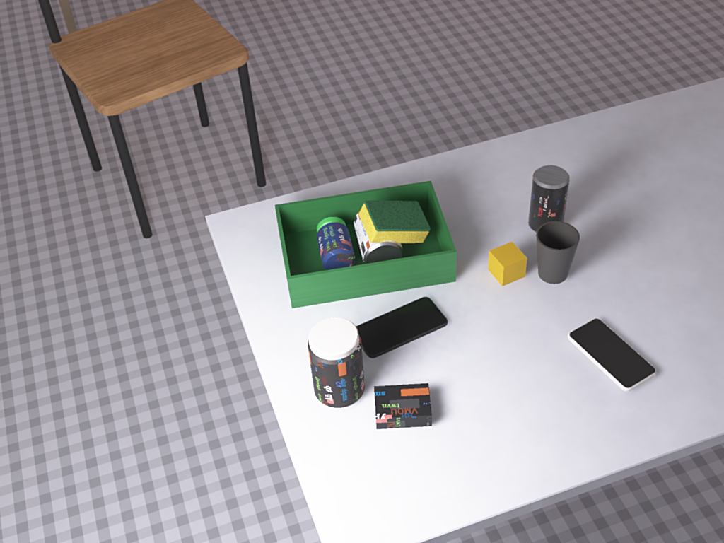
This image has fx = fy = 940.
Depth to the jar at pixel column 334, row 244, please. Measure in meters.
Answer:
Approximately 1.69 m.
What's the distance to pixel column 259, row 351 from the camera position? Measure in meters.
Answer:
Pixel column 259, row 351 sits about 1.61 m away.
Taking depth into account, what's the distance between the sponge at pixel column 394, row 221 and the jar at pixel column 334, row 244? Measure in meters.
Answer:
~0.12 m
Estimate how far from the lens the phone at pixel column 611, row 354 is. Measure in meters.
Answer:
The camera is 1.55 m from the phone at pixel column 611, row 354.
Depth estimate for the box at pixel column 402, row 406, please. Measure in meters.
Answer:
The box at pixel column 402, row 406 sits about 1.48 m away.
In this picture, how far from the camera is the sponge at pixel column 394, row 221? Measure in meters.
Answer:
Somewhere near 1.67 m.
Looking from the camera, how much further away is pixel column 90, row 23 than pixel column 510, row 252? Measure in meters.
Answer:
by 1.91 m
